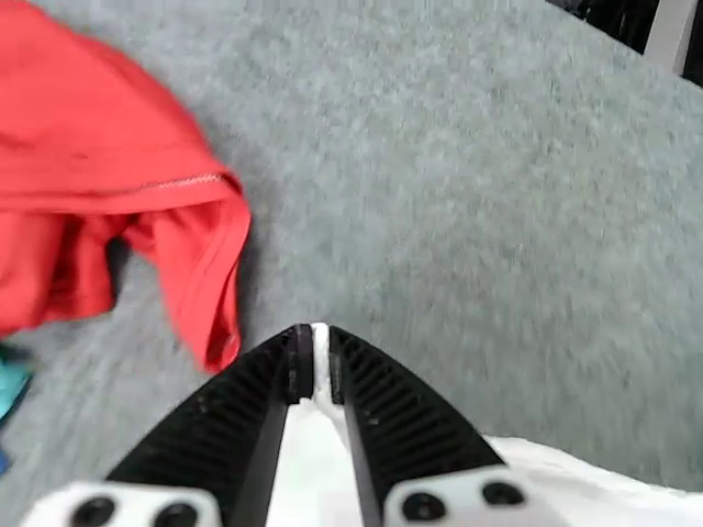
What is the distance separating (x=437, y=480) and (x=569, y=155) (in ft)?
0.955

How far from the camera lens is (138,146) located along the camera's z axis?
0.246 metres

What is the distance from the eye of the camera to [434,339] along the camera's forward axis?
0.295 meters

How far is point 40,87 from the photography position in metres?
0.249

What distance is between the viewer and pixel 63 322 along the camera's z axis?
10.59 inches

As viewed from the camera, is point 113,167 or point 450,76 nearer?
point 113,167

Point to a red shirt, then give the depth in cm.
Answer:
(98, 187), 23.7 cm

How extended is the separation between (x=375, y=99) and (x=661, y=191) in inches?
7.71

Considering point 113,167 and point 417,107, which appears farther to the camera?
point 417,107

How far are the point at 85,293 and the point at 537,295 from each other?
258 mm

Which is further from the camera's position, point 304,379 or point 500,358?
point 500,358

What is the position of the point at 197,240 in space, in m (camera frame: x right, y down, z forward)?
(-0.072, -0.009, 0.254)

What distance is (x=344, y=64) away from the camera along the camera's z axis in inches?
11.78

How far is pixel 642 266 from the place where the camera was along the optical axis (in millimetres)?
317

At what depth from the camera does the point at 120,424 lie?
26.8 cm

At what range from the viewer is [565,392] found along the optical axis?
0.304 meters

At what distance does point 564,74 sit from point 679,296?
0.160m

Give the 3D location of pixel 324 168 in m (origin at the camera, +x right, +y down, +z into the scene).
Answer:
(-0.008, -0.052, 0.292)
